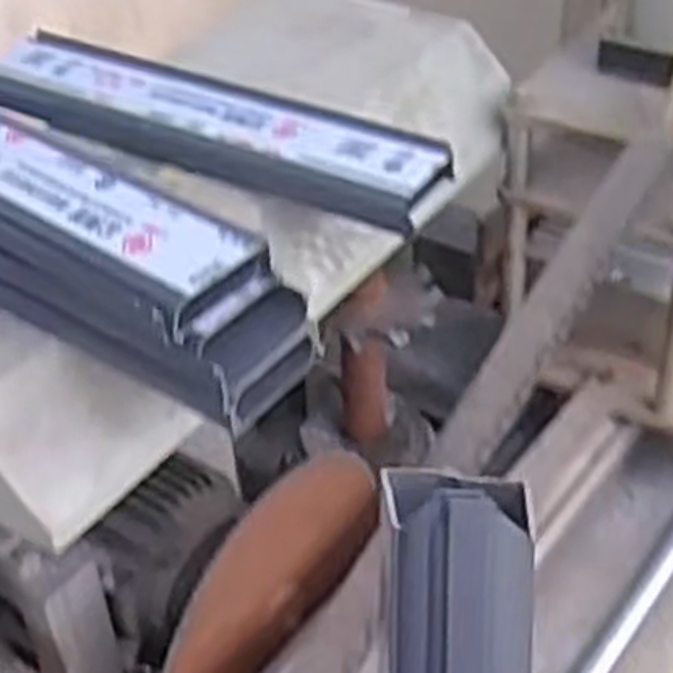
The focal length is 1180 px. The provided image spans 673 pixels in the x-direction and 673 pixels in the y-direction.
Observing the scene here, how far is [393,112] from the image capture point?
934 millimetres

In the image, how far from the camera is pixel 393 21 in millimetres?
1001

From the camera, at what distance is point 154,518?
99.9 cm

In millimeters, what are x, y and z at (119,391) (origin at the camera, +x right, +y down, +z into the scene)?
(-136, 34, 727)

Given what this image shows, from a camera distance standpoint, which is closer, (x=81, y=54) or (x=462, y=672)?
(x=462, y=672)

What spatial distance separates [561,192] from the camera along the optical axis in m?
1.02

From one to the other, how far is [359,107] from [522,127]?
137 millimetres

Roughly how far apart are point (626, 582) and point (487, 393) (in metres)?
0.29

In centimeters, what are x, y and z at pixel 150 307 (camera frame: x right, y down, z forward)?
(-9.6, -1.5, 60.0)

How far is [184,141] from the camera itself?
845 mm

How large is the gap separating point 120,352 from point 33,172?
143mm

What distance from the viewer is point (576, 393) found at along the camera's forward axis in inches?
42.55

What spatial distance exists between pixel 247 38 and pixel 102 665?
56.7 centimetres

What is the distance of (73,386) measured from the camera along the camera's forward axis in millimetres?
713

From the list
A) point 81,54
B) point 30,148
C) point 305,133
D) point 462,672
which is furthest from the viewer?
point 81,54

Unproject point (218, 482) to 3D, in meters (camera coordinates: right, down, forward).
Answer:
(-0.107, 0.131, 1.058)

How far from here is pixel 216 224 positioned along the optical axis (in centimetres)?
64.1

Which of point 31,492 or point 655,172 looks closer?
point 31,492

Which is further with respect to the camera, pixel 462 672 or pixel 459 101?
pixel 459 101

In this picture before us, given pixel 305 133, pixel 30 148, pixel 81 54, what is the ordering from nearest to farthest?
pixel 30 148 < pixel 305 133 < pixel 81 54

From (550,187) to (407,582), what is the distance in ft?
2.43

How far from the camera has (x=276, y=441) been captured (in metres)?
1.30

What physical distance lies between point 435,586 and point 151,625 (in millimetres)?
768
